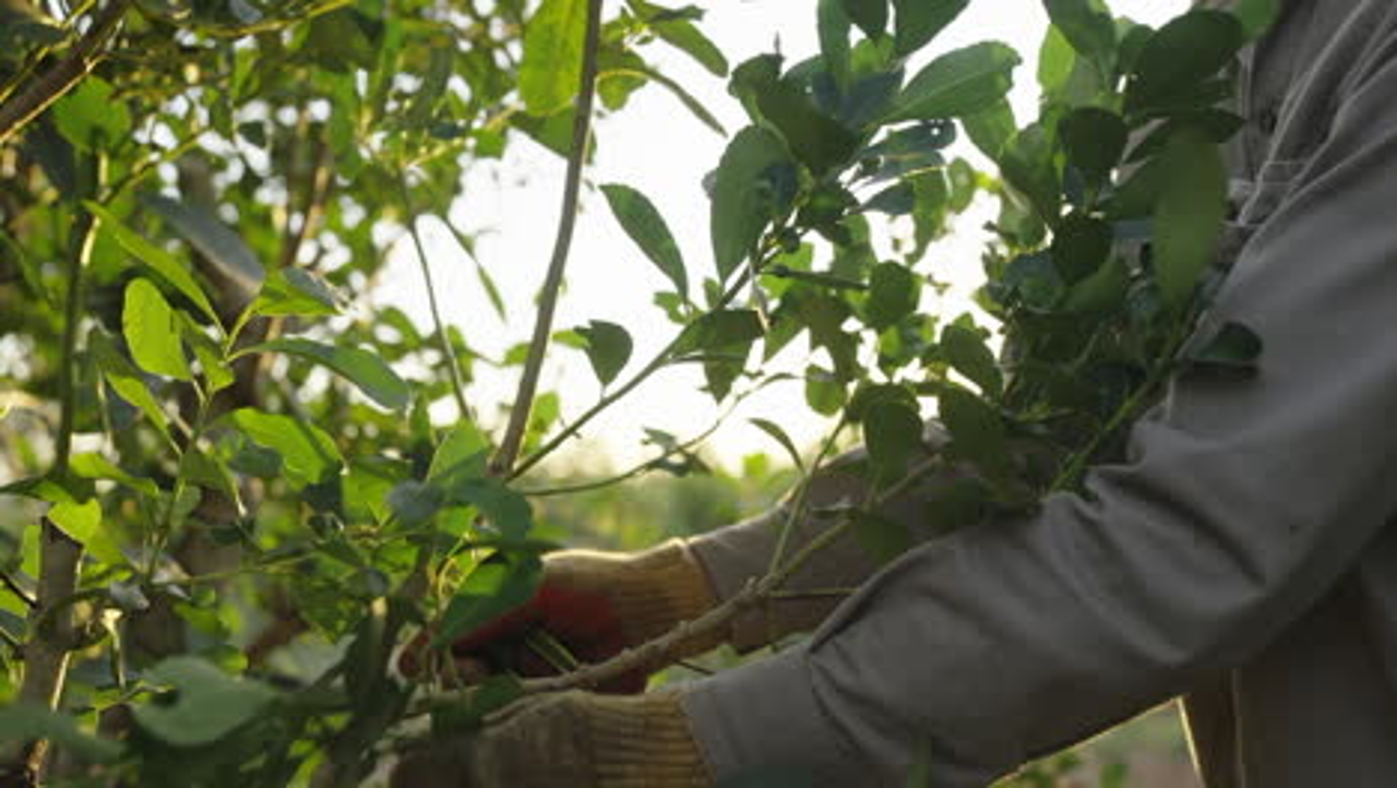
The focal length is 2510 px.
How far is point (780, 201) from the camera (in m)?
1.26
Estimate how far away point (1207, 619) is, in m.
1.26
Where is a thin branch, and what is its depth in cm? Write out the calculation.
Position in the image: (717, 613)
Edge pixels: (523, 693), (941, 464)
Size in pixels = √((941 − 523)² + (693 − 464)²) = 477 px
Real size ≈ 25.1 cm
Depth = focal length × real size ÷ size in pixels = 2510 × 25.1 ÷ 477 = 132.1 cm
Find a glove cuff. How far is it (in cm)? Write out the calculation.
Position in the image: (664, 595)
Edge pixels: (625, 559), (717, 646)
Size in pixels = √((717 − 625)² + (646 − 559)²) = 127 px
Real size ≈ 8.1 cm
Depth = focal length × real size ÷ size in pixels = 2510 × 8.1 ÷ 127 = 160.1 cm
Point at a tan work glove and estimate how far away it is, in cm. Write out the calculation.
Position in the image: (586, 616)
Edge pixels: (401, 670), (705, 580)
Size in pixels = √((705 − 401)² + (670 − 580)²) = 317 px
Real size ≈ 20.2 cm
Depth = focal length × real size ÷ size in pixels = 2510 × 20.2 ÷ 317 = 159.9 cm
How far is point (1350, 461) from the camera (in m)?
1.26
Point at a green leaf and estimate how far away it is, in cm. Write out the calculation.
Position in the image: (1189, 216)
Edge pixels: (1177, 308), (1198, 135)
Size in pixels = √((1198 − 1177)² + (308 − 135)²) = 174 px
Real size ≈ 8.5 cm
Depth = focal length × real size ÷ size in pixels = 2510 × 8.5 ÷ 174 = 122.6 cm
